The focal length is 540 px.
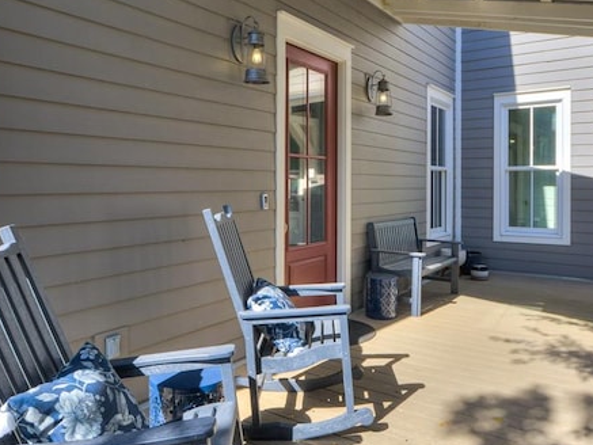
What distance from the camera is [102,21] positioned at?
2.60 meters

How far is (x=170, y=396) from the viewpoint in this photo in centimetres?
209

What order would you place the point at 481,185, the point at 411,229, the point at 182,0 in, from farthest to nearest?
the point at 481,185 → the point at 411,229 → the point at 182,0

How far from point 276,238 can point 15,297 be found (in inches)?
93.6

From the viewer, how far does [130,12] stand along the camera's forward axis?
274cm

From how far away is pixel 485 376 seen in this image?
3.41 m

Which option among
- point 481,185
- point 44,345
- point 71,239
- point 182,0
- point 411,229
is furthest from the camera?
point 481,185

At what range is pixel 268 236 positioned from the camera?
3.84 m

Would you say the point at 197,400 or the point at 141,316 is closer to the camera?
the point at 197,400

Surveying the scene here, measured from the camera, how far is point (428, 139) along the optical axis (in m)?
6.60

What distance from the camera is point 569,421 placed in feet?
9.14

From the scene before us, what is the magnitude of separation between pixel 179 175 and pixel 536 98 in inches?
223

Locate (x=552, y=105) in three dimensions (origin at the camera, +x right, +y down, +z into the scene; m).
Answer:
(3.37, -1.54, 6.95)

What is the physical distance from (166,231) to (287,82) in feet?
5.44

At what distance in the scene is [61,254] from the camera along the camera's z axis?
2477 millimetres

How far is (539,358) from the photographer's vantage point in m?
3.77

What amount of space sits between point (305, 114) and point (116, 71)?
193cm

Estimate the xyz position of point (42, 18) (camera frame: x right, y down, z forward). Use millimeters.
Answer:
(-1106, -892, 2344)

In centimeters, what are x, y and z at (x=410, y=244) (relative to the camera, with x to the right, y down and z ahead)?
(124, 24, 587)

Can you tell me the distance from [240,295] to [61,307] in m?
0.81

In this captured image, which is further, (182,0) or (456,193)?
(456,193)

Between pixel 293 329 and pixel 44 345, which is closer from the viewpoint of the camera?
pixel 44 345

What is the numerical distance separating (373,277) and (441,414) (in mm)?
2152
